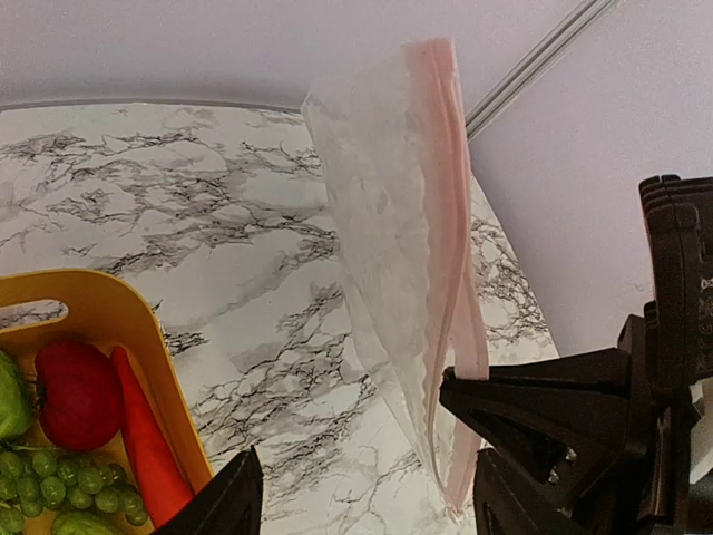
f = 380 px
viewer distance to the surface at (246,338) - 14 inches
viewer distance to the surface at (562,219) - 24 inches
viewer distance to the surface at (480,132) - 29 inches
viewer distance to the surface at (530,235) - 26 inches
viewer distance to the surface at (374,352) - 16 inches
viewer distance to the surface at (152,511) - 8 inches
